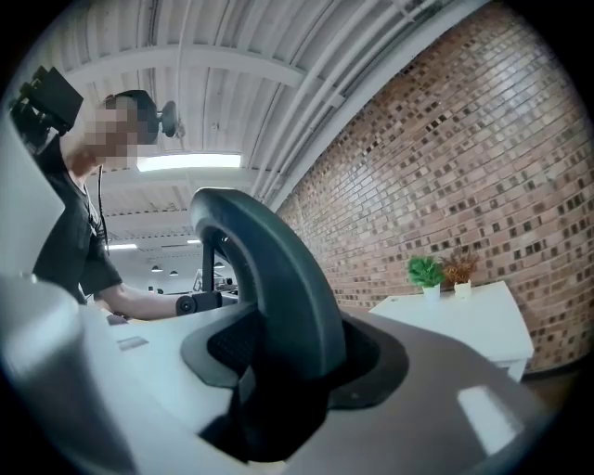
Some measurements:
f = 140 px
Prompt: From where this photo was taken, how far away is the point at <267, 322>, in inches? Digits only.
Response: 2.9

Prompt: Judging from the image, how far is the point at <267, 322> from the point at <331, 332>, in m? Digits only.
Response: 0.037

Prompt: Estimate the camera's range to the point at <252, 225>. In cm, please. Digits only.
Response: 7.1

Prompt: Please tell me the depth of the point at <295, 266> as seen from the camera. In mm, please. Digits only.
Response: 65

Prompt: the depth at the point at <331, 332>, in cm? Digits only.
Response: 6.1

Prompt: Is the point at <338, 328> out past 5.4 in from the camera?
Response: No.

